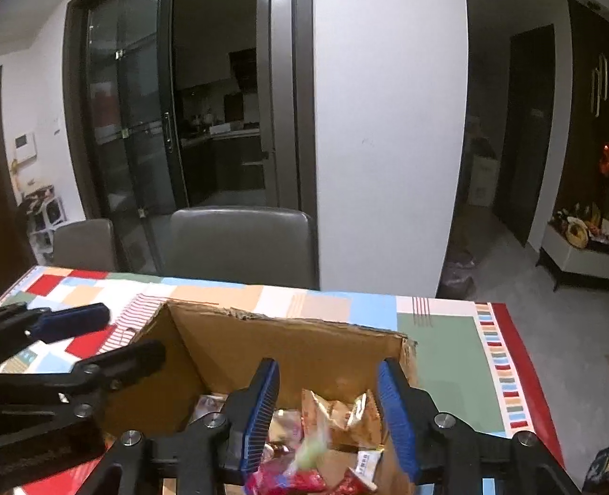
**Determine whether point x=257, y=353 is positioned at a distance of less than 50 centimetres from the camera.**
yes

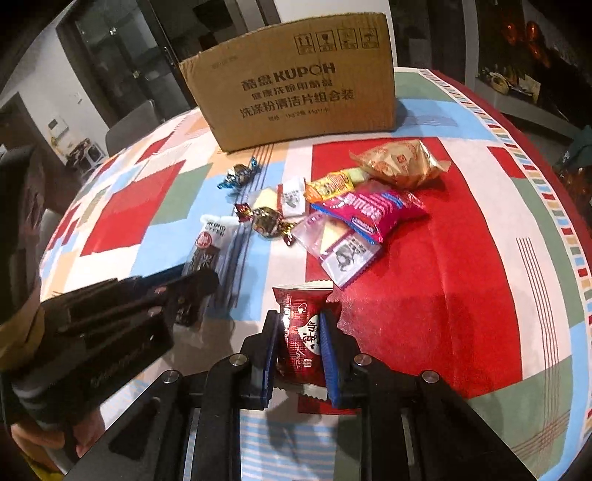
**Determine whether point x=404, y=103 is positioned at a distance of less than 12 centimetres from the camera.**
no

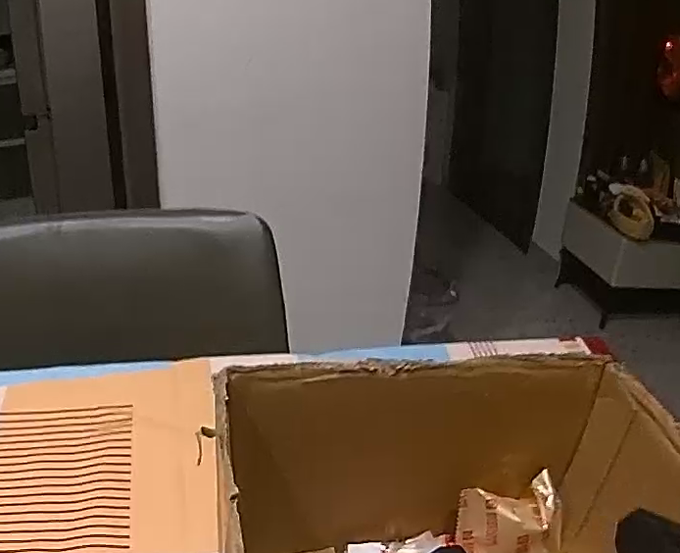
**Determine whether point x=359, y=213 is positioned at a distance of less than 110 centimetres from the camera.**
no

